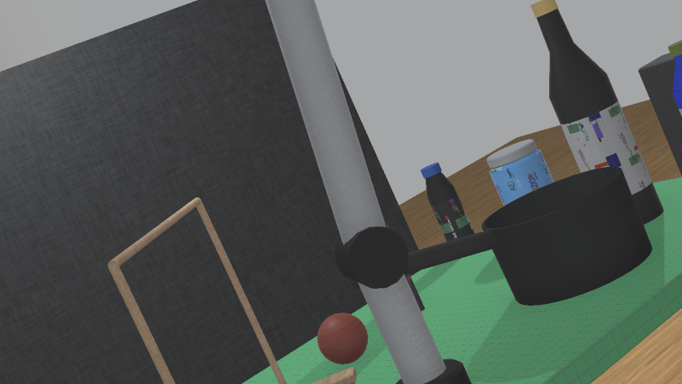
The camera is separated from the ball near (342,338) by 1.25 meters.
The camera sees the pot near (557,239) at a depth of 1.14 meters.
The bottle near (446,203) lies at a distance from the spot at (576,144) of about 0.32 meters.
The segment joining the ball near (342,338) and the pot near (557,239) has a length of 0.28 meters.
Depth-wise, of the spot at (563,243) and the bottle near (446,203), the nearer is the spot at (563,243).
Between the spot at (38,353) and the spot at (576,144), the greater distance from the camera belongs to the spot at (38,353).
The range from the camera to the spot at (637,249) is 1.16 meters.
